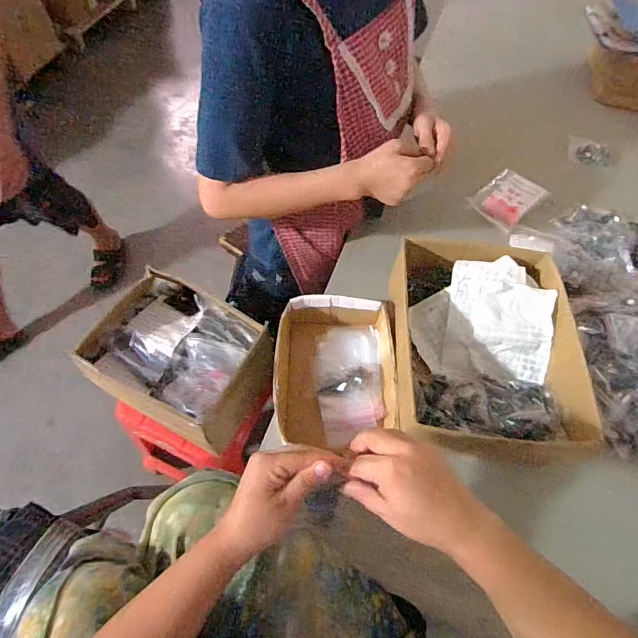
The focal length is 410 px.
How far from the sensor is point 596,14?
1.094 meters

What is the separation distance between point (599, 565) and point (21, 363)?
190.6 cm

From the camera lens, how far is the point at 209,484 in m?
0.470

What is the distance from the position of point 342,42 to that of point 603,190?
3.410 ft

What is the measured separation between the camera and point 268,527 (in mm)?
354

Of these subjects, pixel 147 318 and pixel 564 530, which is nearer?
pixel 564 530

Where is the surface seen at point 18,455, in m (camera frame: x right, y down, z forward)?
(-1.065, 0.485, 1.440)

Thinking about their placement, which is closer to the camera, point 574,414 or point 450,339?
point 574,414

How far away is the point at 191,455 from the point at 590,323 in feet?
2.805

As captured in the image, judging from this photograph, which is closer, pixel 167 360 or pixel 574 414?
pixel 574 414

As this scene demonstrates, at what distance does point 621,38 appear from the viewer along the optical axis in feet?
3.527

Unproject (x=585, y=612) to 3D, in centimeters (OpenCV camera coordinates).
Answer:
(20.8, 22.8, 31.7)

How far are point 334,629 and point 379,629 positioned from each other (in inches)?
2.19

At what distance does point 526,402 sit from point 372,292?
0.330 m

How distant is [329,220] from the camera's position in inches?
30.65

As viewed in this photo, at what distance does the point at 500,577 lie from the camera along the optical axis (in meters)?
0.332

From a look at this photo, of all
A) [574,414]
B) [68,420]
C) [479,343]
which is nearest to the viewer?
[574,414]

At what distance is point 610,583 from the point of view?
0.579 m

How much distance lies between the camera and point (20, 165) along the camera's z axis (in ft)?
3.225

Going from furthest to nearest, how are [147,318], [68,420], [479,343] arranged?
[68,420] → [147,318] → [479,343]

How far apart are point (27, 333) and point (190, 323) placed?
121.5 cm

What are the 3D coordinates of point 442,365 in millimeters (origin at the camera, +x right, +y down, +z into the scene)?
(207, 77, 680)

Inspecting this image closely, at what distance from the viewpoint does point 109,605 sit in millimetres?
380
